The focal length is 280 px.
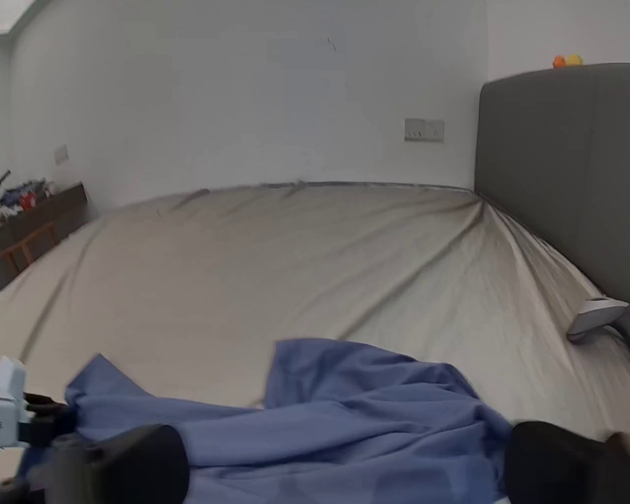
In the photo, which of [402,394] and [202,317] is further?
[202,317]

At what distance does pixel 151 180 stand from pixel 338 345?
150.2cm

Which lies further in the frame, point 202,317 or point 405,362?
point 202,317

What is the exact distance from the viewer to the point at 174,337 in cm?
40.6

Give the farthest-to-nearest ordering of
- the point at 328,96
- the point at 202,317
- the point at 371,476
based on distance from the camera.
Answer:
the point at 328,96
the point at 202,317
the point at 371,476

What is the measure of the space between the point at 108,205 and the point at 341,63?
5.039ft

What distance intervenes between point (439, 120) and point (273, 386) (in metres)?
1.23

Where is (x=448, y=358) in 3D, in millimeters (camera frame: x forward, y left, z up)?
(317, -172, -135)

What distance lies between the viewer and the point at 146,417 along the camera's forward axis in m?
0.23

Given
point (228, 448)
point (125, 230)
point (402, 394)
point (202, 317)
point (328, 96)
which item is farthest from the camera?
point (328, 96)

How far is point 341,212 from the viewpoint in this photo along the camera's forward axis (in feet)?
2.87

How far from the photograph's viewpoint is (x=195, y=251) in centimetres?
70.7

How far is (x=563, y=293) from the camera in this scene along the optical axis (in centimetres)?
40.1

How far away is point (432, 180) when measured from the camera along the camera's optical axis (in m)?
1.20

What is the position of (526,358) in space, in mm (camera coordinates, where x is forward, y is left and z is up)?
(288, -287, -137)

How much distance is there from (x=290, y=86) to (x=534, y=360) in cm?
127.8

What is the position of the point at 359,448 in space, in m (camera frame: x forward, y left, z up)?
(0.188, -0.033, -0.158)

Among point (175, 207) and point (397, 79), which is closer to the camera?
point (397, 79)

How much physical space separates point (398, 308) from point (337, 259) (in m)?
0.20

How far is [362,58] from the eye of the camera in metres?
1.02

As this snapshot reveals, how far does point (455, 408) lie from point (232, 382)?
261 millimetres

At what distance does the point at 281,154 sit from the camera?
1257mm

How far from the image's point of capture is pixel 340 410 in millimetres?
220
